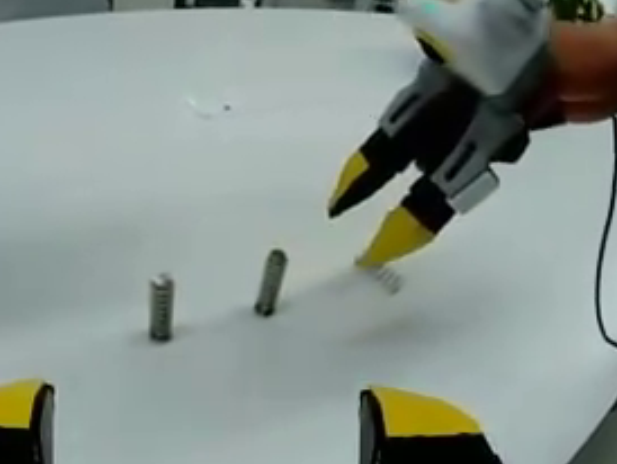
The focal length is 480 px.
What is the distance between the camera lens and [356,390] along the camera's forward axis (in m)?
0.322

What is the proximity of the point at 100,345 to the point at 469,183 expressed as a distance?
0.262 meters

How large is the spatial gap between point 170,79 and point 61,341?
20.15 inches

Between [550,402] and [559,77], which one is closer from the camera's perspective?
[559,77]

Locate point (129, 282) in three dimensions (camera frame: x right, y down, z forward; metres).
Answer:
(-0.139, 0.042, 0.355)

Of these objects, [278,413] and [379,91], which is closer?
[278,413]

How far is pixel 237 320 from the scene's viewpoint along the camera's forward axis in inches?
13.81

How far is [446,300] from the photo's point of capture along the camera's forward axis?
41.3 centimetres

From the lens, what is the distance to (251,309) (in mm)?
363

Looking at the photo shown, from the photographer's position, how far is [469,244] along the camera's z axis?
1.601 ft

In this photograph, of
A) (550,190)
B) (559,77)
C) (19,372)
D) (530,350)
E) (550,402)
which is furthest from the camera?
(550,190)

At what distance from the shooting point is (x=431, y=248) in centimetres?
47.0

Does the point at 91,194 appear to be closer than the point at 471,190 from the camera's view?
No

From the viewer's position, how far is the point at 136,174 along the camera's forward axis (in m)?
0.474

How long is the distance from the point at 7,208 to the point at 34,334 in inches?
6.41

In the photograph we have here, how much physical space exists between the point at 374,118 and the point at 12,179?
1.688ft

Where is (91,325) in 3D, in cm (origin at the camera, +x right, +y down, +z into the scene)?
(-15.3, 7.1, 31.4)

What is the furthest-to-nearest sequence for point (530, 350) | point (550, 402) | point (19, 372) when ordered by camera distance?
point (530, 350) > point (550, 402) > point (19, 372)

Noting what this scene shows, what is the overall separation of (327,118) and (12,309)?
0.500 meters

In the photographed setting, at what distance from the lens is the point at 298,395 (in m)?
0.311

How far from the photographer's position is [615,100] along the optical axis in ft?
0.809

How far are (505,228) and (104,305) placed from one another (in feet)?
1.425

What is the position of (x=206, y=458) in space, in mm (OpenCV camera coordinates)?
(-55, 138, 259)
